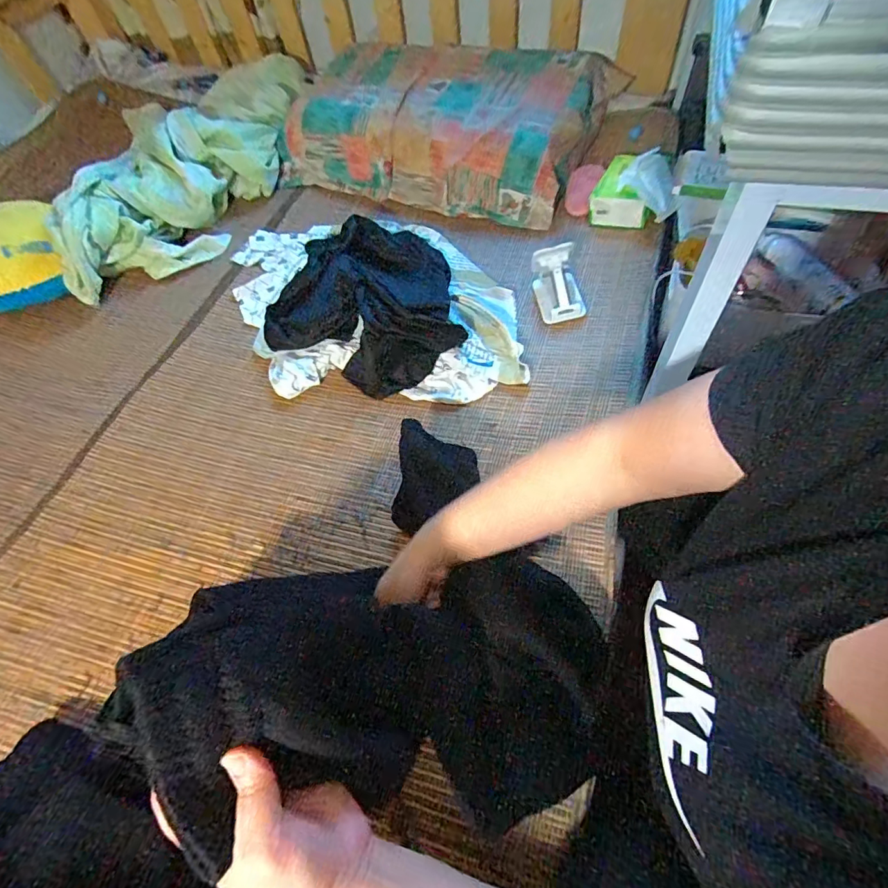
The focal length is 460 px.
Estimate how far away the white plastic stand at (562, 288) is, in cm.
72.0
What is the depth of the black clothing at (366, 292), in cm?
76.3
